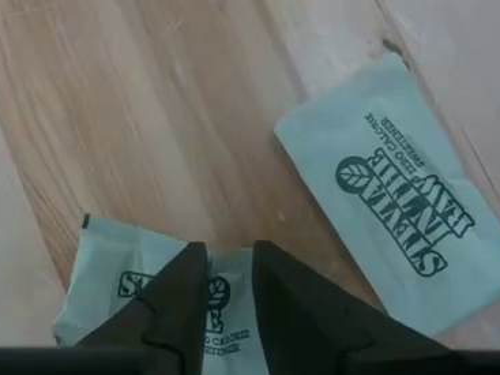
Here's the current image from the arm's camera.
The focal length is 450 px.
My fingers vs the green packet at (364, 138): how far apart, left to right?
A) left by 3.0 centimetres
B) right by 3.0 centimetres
B
